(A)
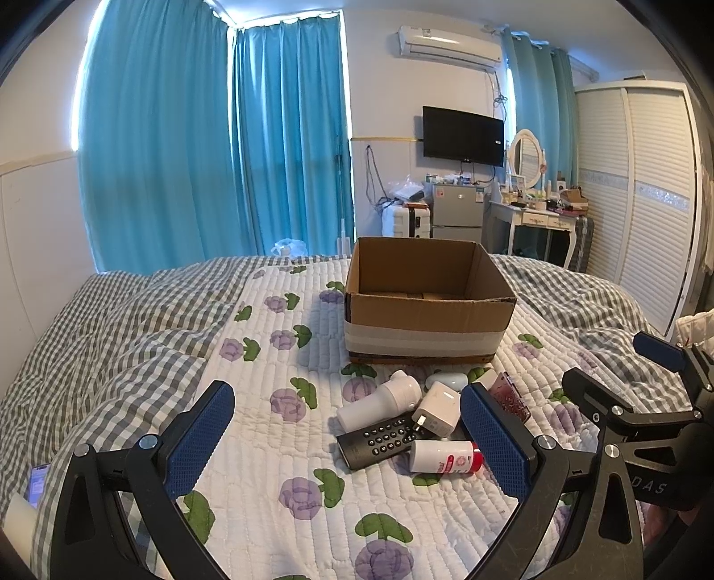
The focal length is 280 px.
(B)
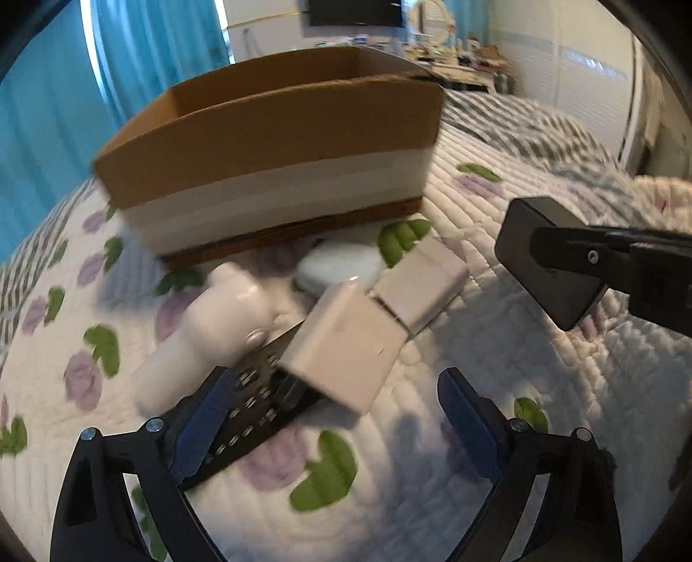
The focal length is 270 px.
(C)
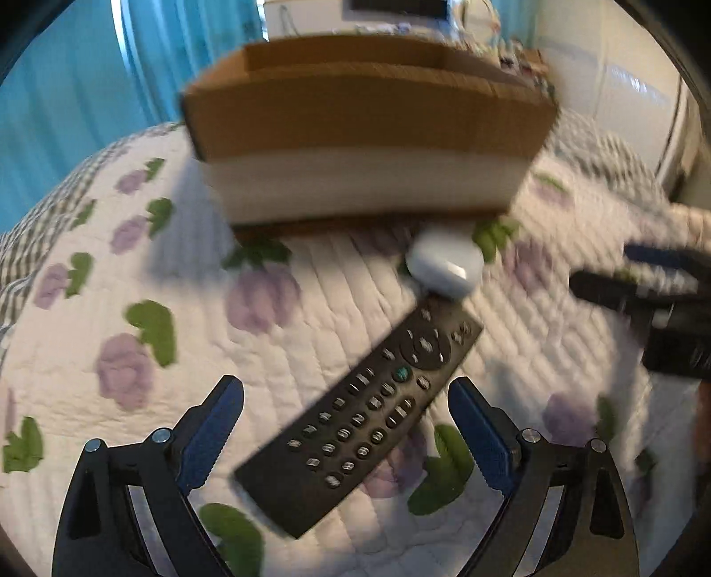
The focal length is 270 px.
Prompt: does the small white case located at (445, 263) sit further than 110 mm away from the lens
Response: Yes

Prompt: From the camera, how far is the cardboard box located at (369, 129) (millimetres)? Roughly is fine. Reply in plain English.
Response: Seen from the camera, the cardboard box located at (369, 129) lies at a depth of 109 mm.

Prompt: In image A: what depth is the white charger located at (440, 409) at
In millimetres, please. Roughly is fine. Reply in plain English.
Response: Seen from the camera, the white charger located at (440, 409) lies at a depth of 277 mm.

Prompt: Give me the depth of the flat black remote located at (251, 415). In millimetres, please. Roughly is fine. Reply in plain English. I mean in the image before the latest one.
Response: The image puts the flat black remote located at (251, 415) at a depth of 122 mm.

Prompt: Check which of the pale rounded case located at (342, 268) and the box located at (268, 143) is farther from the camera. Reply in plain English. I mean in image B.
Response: Between the box located at (268, 143) and the pale rounded case located at (342, 268), the one that lies farther from the camera is the pale rounded case.

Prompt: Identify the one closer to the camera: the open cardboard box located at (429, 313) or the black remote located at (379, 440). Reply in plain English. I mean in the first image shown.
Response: Out of the open cardboard box located at (429, 313) and the black remote located at (379, 440), closest to the camera is the black remote.

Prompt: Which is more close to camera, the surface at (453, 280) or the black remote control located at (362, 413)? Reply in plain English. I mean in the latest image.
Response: When the surface at (453, 280) and the black remote control located at (362, 413) are compared by distance to the camera, the closer is the black remote control located at (362, 413).

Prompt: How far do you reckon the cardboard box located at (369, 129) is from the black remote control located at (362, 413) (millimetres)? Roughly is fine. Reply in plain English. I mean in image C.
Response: A straight line from the cardboard box located at (369, 129) to the black remote control located at (362, 413) would be 130 mm long.

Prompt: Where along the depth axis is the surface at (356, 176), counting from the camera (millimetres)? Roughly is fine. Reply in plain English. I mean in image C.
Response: In camera coordinates, the surface at (356, 176) has a depth of 134 mm.

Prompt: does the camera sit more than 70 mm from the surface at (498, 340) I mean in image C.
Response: Yes

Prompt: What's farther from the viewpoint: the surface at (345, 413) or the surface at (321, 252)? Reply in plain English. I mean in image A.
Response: As for the surface at (345, 413) and the surface at (321, 252), the farther away is the surface at (321, 252).

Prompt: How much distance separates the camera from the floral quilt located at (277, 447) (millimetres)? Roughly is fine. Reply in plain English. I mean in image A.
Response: The distance from the camera to the floral quilt located at (277, 447) is 256 mm.

